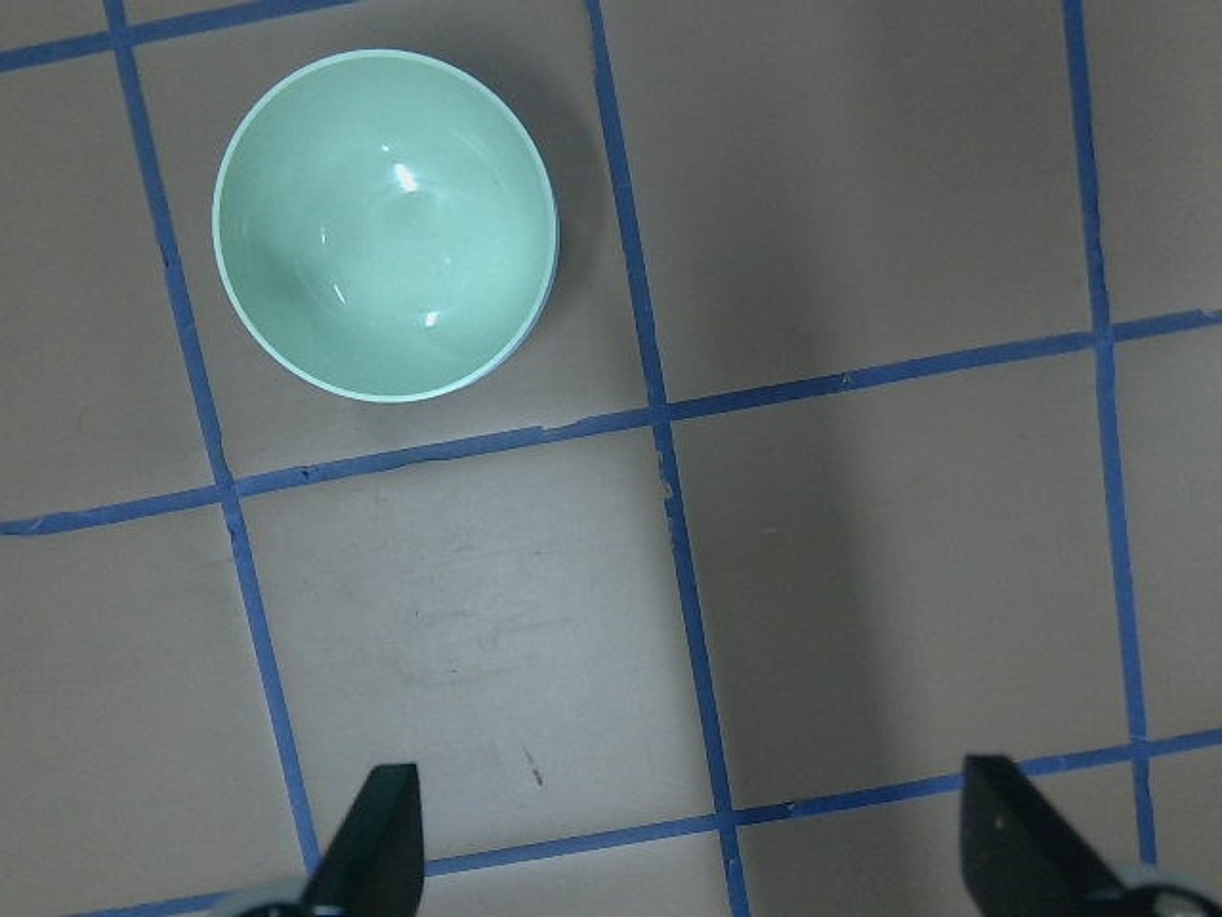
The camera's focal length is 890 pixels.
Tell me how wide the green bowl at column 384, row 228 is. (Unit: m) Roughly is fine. Approximately 0.15 m.
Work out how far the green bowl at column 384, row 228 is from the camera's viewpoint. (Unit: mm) Approximately 455 mm.
